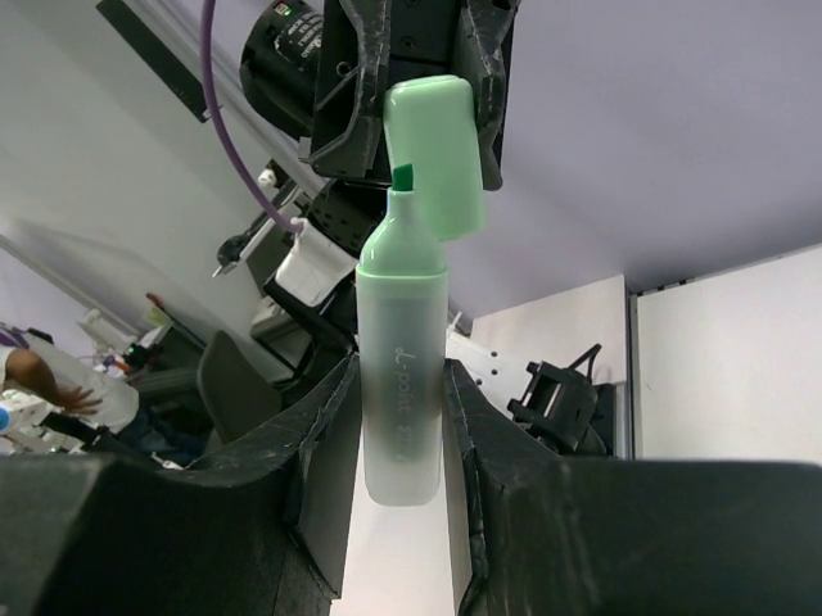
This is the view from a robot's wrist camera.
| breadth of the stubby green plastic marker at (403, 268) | 2.3 centimeters |
